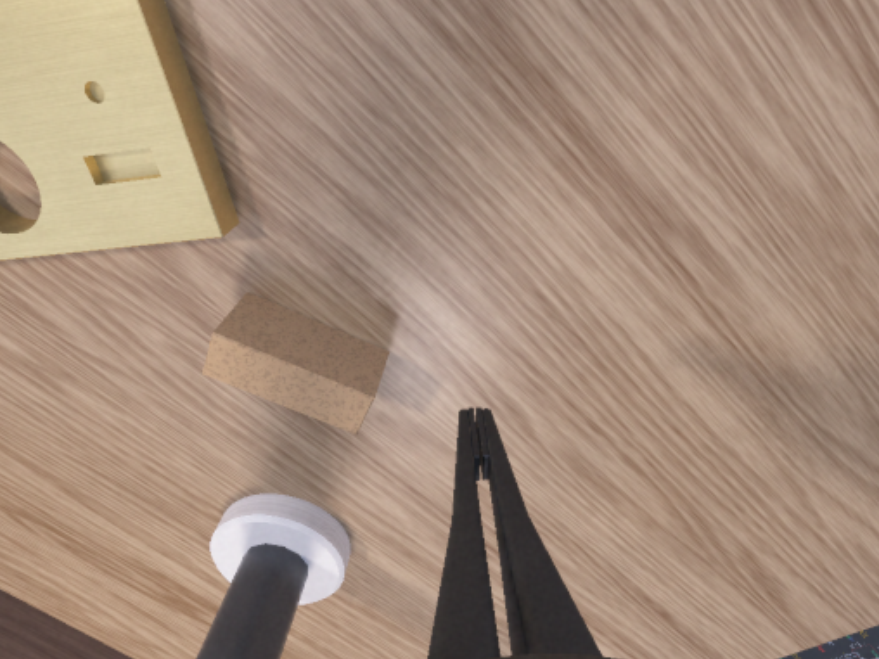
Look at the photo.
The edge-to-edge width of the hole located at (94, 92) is 8 mm.
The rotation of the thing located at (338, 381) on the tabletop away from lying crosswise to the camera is 24 deg.
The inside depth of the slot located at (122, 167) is 6 mm.
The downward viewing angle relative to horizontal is 58 deg.
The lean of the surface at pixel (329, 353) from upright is 0 deg.
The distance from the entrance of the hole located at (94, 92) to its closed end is 3 mm.
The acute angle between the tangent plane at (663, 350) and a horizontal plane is 0 deg.
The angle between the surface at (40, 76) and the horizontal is 0 deg.
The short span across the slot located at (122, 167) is 12 mm.
